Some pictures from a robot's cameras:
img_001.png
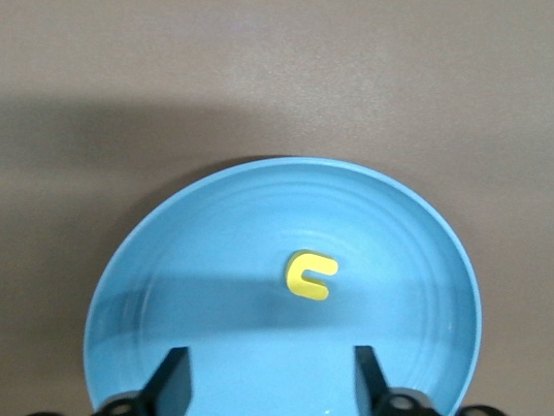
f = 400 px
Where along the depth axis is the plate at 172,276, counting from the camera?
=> 19.9 centimetres
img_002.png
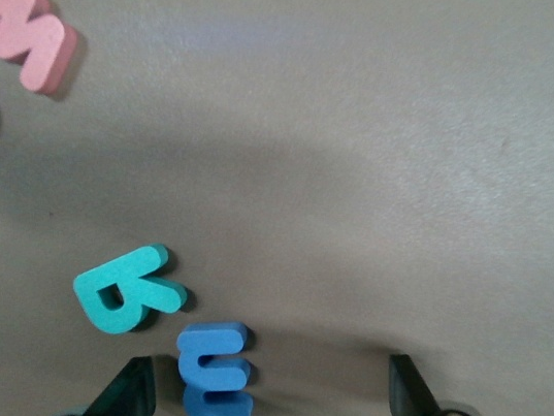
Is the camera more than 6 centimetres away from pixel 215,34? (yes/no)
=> yes
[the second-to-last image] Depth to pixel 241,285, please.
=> 20.6 centimetres
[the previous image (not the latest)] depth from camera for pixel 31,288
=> 20.0 centimetres
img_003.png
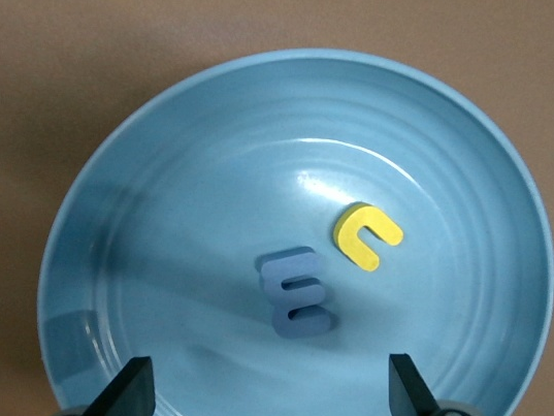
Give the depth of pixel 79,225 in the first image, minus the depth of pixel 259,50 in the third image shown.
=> 4.2 centimetres
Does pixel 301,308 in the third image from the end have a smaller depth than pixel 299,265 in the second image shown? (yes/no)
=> no
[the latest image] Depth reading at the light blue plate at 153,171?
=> 14.9 centimetres
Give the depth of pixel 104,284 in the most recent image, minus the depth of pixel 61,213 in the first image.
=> -3.8 centimetres
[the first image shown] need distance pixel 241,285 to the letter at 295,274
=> 2.9 centimetres
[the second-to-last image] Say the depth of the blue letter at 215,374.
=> 14.1 centimetres
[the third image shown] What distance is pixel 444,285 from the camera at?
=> 17.2 centimetres
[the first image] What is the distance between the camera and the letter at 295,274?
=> 19.8 centimetres
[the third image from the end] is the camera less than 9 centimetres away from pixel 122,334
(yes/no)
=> no
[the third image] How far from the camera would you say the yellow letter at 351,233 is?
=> 15.7 centimetres
